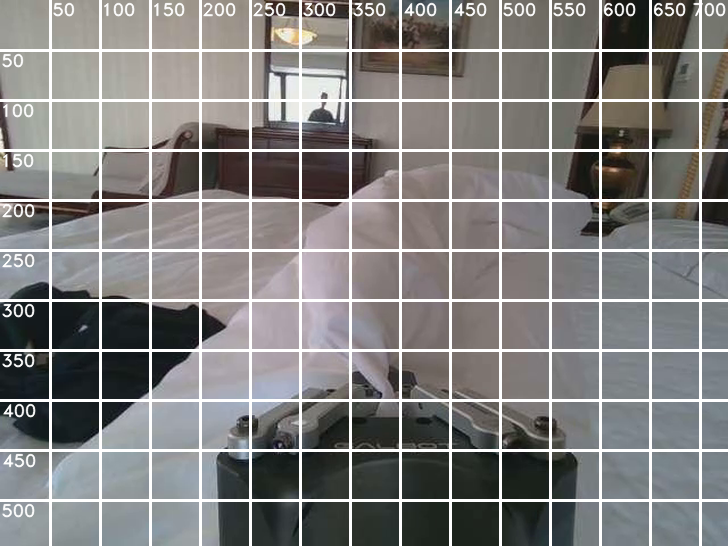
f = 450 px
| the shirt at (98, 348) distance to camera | 1.6 ft |
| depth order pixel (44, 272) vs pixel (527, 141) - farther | pixel (527, 141) |
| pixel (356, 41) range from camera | 10.9 ft |
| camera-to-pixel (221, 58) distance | 11.4 ft |
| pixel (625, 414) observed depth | 1.9 ft |
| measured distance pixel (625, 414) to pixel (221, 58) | 12.3 ft |
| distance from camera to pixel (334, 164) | 10.4 ft |
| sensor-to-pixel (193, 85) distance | 11.7 ft |
